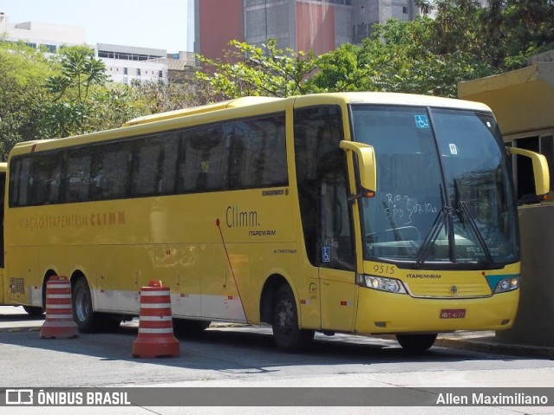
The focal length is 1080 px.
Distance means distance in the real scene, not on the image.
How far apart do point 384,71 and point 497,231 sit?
882 inches

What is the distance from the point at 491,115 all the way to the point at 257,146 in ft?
11.5

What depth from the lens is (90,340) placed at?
62.5ft

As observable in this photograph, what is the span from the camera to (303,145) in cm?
1534

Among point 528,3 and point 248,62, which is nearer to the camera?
point 528,3

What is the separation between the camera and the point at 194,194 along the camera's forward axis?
17.9 metres

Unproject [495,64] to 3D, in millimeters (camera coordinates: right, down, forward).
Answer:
(6950, -4551, 34503)

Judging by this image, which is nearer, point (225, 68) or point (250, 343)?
point (250, 343)

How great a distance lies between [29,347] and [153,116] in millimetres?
5454

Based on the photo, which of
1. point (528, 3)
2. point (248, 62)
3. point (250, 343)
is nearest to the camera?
point (250, 343)

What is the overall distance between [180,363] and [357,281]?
255cm

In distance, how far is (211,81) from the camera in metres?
35.2

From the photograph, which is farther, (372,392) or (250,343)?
(250,343)

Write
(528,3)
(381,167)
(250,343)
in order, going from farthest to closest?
(528,3) > (250,343) > (381,167)

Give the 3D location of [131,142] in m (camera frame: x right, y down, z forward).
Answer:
(-2.68, -1.20, 19.94)

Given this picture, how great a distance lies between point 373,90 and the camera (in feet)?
114

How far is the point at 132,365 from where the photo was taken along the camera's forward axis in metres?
13.9

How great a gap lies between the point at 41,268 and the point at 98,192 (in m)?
2.96

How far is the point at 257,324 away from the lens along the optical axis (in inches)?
645

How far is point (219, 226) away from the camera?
17312 millimetres

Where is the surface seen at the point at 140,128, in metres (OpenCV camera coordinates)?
(-2.46, -1.43, 19.62)

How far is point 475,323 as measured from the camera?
1469 cm

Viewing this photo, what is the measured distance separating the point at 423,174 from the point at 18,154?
12088 mm
